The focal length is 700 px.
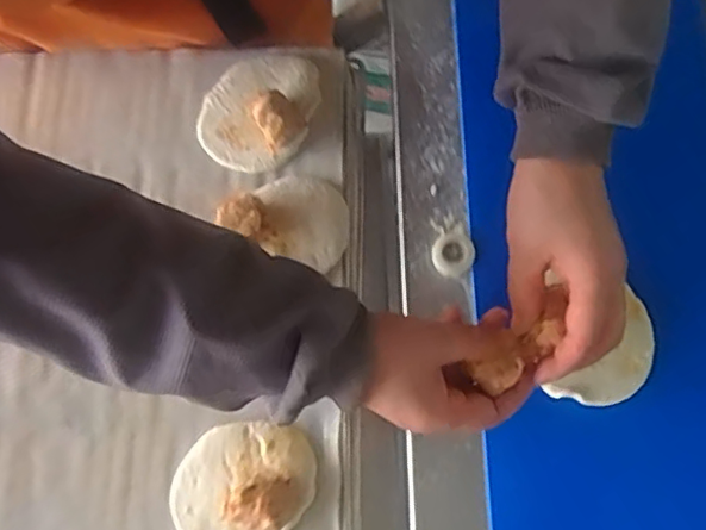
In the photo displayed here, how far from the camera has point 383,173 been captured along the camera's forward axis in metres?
0.55

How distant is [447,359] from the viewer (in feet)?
1.31

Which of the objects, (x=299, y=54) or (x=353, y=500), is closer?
(x=353, y=500)

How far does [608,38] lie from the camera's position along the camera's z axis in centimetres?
36.3

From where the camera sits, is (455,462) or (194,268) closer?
(194,268)

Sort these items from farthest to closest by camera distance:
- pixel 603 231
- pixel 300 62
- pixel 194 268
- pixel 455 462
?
pixel 300 62 > pixel 455 462 > pixel 603 231 > pixel 194 268

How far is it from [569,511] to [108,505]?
13.02 inches

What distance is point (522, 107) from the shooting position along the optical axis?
40.2 centimetres

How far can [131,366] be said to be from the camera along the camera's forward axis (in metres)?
0.36

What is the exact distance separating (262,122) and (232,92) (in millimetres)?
55

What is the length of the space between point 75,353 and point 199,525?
0.615 ft

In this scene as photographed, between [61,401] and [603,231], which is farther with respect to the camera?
[61,401]

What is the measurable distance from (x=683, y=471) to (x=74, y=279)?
409 millimetres

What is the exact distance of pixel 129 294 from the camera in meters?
0.35

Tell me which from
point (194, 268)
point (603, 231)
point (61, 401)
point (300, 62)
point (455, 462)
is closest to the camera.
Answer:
point (194, 268)

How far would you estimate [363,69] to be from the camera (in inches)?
22.68

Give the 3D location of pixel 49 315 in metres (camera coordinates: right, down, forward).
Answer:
(-0.148, 0.024, 0.350)

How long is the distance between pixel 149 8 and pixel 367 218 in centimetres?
22.3

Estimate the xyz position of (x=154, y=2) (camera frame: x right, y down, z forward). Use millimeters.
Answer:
(-147, -193, 526)

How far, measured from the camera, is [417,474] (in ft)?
1.57

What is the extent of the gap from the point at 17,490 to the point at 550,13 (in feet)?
1.57

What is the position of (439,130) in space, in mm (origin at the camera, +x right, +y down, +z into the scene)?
(68, -105, 549)

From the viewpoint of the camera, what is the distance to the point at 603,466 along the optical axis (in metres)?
0.50
